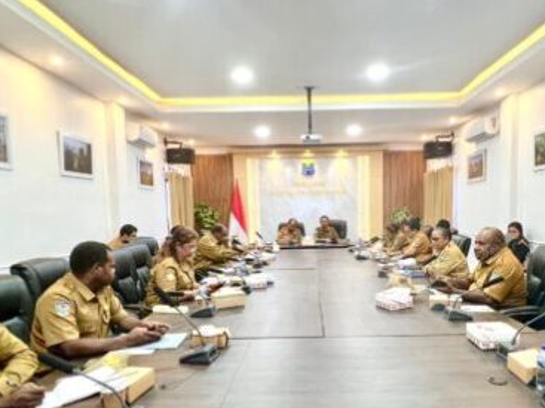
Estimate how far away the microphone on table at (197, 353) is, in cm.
173.3
